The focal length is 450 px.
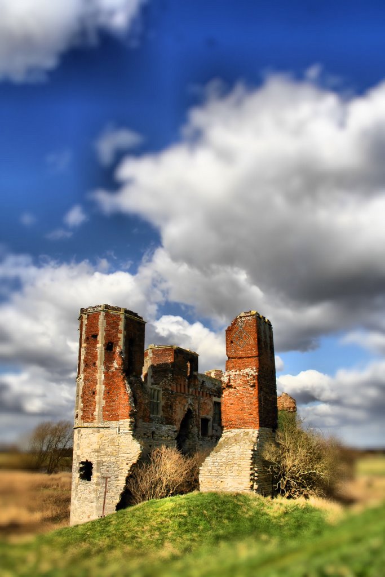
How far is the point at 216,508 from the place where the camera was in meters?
15.5

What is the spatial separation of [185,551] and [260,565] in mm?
8042

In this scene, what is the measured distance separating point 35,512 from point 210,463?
9151 mm

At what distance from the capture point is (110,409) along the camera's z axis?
71.1 feet

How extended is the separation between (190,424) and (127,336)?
899 cm

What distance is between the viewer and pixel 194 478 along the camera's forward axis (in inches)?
926

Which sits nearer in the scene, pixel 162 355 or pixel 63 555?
pixel 63 555

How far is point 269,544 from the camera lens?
9102mm

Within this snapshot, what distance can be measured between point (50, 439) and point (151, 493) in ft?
76.6

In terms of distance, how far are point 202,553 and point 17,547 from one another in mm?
3842

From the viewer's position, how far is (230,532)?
14023 millimetres

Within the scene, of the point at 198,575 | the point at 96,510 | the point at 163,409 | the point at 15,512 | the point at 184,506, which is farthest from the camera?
the point at 163,409

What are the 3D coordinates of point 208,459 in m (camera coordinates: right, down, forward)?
(0.65, 7.06, 18.39)

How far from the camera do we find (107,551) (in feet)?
42.0

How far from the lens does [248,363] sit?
19.7 m

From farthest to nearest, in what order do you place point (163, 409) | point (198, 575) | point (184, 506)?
point (163, 409) > point (184, 506) > point (198, 575)

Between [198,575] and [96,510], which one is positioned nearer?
[198,575]

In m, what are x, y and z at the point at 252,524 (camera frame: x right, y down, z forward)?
(1.98, 7.83, 14.77)

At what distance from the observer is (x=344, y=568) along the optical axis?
4.91 metres

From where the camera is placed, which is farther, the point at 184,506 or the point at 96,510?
the point at 96,510

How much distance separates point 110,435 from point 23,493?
512 inches

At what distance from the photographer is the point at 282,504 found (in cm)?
1669

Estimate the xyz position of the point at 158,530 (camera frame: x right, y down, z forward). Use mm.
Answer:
(-1101, 7754, 14281)
